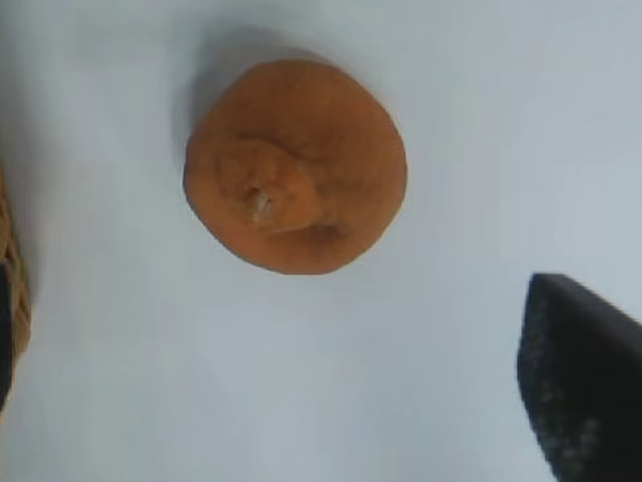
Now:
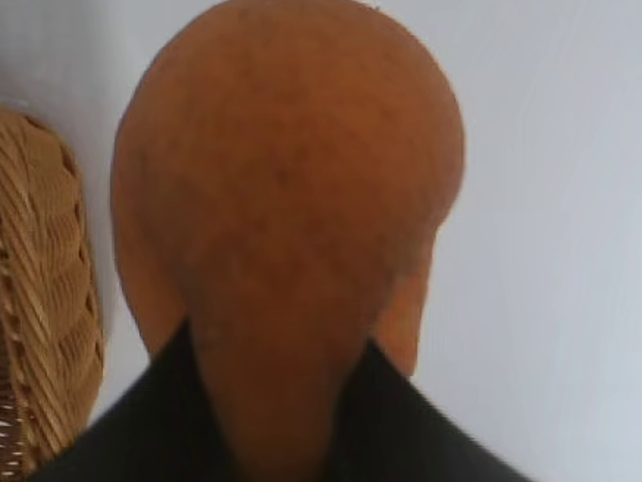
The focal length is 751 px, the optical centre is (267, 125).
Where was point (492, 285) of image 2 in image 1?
[412, 204]
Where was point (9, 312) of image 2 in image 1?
out of view
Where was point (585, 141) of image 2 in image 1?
[489, 53]
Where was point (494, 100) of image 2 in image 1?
[400, 20]
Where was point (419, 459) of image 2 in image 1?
on the gripper
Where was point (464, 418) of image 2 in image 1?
[395, 340]
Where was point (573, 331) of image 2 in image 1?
[492, 242]
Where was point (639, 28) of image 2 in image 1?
out of view
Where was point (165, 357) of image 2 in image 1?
on the gripper
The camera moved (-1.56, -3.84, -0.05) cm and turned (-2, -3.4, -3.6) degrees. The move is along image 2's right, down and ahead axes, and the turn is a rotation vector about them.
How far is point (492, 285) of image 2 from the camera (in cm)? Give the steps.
Same point in image 1: (412, 204)
Lens distortion: small
With the camera's turn undone = (412, 204) rotated by (2, 3.4, 3.6) degrees = (454, 189)
Disparity in y = 189 - 285 = -96 px
Pixels from centre = 189 - 125 = 64 px
Depth = (focal length · move down - pixels from centre · move ahead) / disparity = (751 · (-3.84) - 64 · (-0.05)) / (-96) = (-2883.84 - (-3.2)) / (-96) = -2880.64 / (-96) = 30.0 cm
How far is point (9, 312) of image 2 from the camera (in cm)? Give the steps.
Same point in image 1: out of view, so can't triangulate
Depth by eye ≈ 25.3 cm
